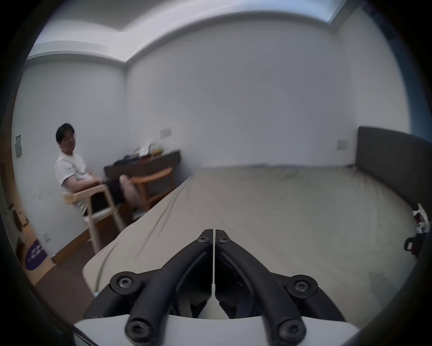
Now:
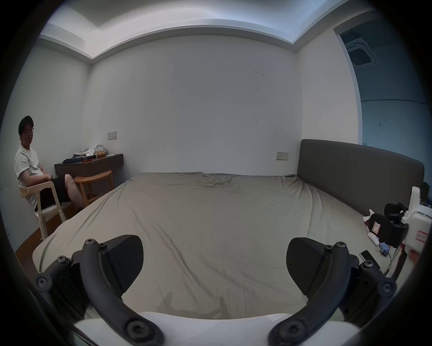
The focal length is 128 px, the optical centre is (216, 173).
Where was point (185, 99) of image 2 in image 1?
[241, 89]
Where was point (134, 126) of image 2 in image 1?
[190, 121]
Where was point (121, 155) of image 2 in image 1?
[178, 152]
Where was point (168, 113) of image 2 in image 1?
[225, 105]
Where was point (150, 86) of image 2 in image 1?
[200, 79]
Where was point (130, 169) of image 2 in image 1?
[189, 164]
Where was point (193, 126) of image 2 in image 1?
[254, 117]
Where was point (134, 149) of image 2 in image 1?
[192, 145]
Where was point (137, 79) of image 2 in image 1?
[183, 74]
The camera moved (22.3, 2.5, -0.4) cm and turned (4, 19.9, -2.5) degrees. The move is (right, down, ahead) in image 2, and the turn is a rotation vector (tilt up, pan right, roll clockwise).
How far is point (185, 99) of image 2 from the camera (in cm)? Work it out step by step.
Match in image 1: (241, 89)
Lens distortion: too large to triangulate
Depth by eye ≈ 123.0 cm
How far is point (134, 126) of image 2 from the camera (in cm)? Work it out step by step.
Match in image 1: (190, 121)
Lens distortion: too large to triangulate
Depth by eye ≈ 126.1 cm
